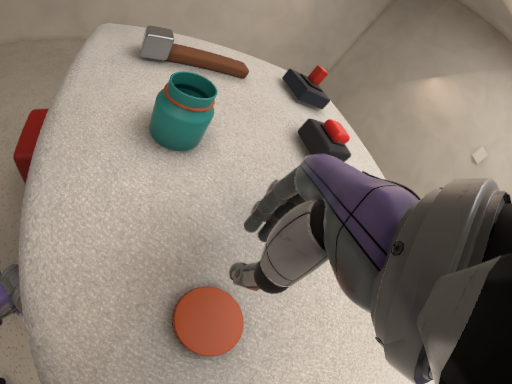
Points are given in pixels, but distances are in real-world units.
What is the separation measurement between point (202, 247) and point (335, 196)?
0.619 feet

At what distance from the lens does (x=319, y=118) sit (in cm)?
65.8

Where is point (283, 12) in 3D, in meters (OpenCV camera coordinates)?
(0.340, -2.219, 2.034)

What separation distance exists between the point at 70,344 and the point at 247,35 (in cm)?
297.2

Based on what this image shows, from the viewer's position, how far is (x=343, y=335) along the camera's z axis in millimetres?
258

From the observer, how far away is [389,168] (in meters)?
2.531

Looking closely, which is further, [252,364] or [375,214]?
[252,364]

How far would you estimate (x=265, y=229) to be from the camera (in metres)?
0.195

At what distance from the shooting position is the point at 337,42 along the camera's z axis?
2.640 m

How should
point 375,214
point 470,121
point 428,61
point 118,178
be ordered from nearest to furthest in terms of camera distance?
point 375,214 < point 118,178 < point 470,121 < point 428,61

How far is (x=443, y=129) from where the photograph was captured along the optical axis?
6.140 ft

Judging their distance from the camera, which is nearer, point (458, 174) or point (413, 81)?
point (458, 174)

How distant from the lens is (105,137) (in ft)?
0.770

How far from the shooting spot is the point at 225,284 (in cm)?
22.3

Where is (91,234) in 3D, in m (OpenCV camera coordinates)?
(-0.165, 0.043, 0.172)

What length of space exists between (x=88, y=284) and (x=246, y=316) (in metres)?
0.167

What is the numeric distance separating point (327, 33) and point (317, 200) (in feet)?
11.320

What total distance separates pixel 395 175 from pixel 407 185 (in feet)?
0.711

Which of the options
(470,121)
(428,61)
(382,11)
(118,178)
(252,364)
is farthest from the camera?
(382,11)

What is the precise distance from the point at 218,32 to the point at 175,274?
273.9 centimetres

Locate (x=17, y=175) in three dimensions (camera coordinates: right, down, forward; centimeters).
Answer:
(-125.1, -8.7, 64.0)

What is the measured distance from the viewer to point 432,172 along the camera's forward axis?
6.718ft
